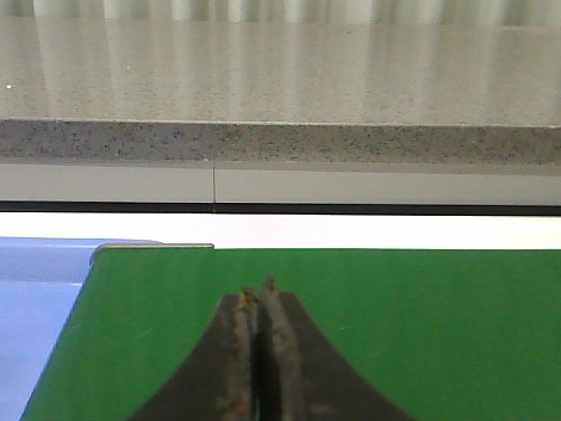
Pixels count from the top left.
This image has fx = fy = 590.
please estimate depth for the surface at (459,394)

26.3 centimeters

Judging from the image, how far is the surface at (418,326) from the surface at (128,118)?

32.2 centimeters

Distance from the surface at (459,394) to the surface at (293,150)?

30.7 centimeters

